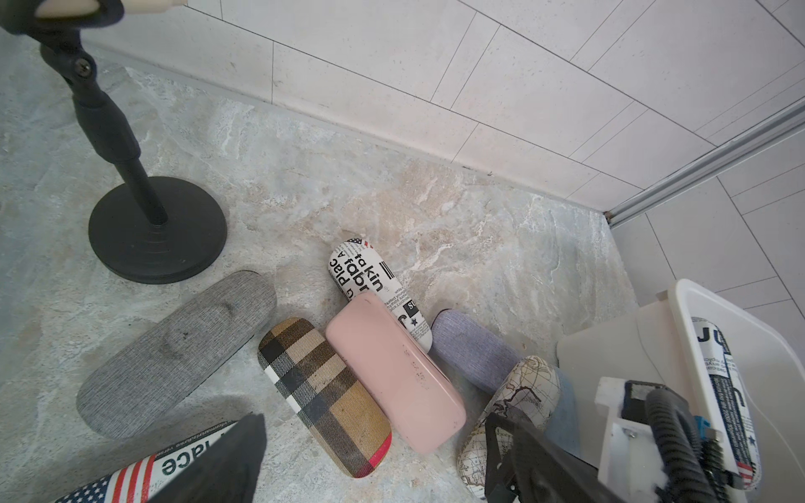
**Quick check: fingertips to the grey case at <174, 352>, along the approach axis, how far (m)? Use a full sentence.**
The forward offset of the grey case at <174, 352> from the gripper's fingertips along the gripper's axis is 0.113 m.

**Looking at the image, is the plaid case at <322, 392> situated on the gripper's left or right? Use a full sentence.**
Compared with the jaws, the plaid case at <322, 392> is off to the left.

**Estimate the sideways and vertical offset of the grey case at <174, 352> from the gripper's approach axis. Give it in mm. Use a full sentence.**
Move the gripper 178 mm to the left and 77 mm down.

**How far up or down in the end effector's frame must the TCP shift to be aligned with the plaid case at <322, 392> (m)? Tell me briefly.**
You'd move 0.131 m down.

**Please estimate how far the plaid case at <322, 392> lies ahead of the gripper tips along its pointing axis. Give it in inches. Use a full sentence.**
In the gripper's forward direction, the gap from the tips to the plaid case at <322, 392> measures 4.8 in.

